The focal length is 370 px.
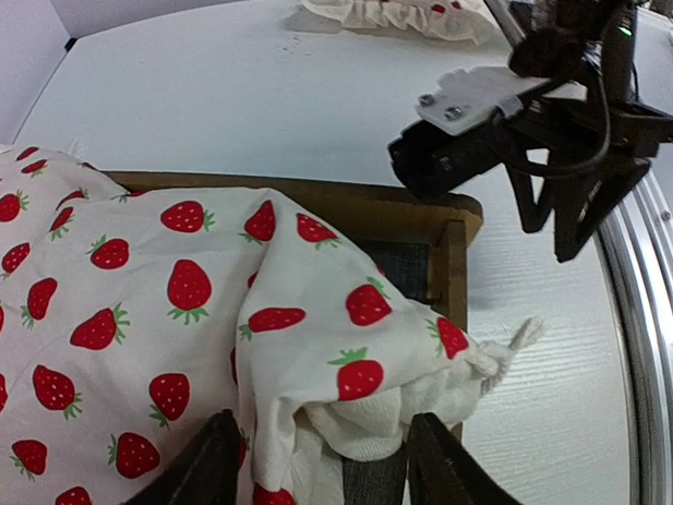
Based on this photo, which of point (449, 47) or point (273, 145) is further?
point (449, 47)

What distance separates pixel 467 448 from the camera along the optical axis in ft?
0.74

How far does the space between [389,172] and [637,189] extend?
0.27 metres

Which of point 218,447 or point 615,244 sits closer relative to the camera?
point 218,447

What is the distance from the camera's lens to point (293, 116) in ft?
1.18

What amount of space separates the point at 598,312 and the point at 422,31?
37.1cm

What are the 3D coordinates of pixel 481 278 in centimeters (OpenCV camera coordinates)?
(11.5, 2.1, 28.0)

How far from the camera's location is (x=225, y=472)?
3.33 inches

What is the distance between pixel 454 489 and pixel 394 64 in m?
0.42

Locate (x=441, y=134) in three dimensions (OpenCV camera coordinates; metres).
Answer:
(0.044, -0.049, 0.145)

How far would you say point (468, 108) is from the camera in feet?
0.47

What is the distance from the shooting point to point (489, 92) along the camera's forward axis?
14.7 centimetres

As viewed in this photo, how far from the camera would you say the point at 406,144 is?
0.493 ft

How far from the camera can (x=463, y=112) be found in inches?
5.59

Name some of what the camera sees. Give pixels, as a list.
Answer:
- duvet [152, 292]

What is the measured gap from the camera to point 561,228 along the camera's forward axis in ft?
0.59

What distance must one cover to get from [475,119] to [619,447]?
285 mm

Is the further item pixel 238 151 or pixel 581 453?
pixel 238 151
